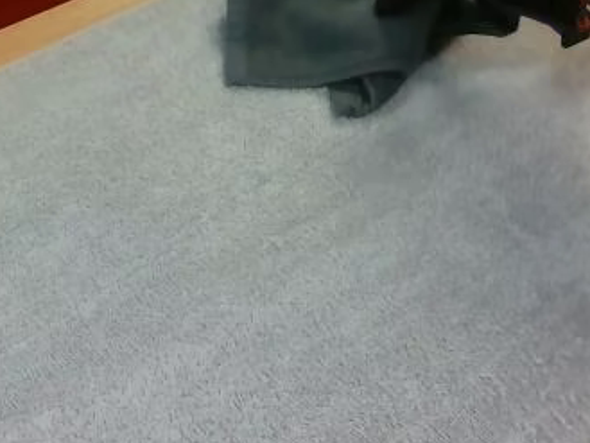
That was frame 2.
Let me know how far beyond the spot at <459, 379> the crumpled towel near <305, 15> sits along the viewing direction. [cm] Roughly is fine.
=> around 14 cm
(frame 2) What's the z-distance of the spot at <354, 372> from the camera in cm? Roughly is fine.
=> around 54 cm
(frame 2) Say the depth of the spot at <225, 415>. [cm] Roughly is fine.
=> around 52 cm
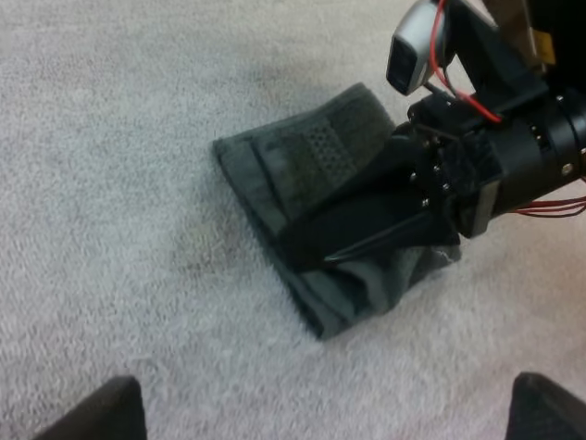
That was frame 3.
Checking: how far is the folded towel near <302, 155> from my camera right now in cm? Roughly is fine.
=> around 39 cm
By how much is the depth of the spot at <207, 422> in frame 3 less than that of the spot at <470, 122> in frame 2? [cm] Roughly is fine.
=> 37 cm
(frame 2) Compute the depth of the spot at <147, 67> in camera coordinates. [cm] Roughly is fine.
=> around 69 cm
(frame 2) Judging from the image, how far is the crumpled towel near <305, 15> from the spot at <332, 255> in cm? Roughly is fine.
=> around 17 cm
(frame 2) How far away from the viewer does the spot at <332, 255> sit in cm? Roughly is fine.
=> around 59 cm
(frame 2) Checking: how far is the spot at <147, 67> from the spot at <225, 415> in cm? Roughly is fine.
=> around 26 cm
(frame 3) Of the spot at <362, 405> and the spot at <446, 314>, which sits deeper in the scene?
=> the spot at <446, 314>
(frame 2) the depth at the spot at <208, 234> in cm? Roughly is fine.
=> around 59 cm
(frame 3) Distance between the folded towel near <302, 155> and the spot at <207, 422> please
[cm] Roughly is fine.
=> around 18 cm
